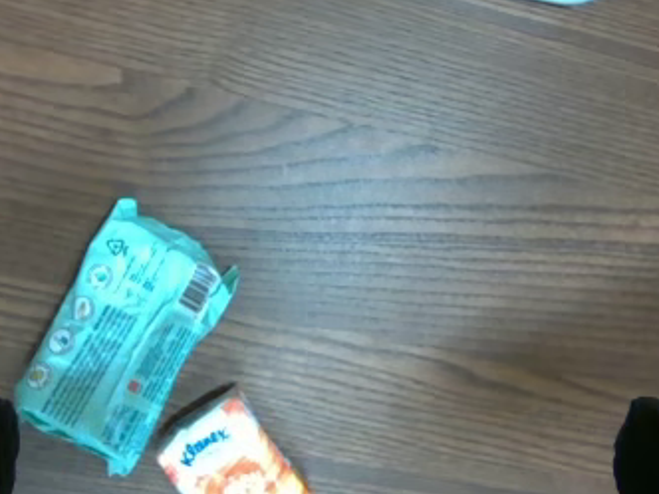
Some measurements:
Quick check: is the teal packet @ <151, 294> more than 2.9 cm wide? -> yes
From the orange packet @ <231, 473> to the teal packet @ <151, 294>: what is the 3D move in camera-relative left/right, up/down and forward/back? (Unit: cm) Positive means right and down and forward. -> (-4.2, -9.0, 0.6)
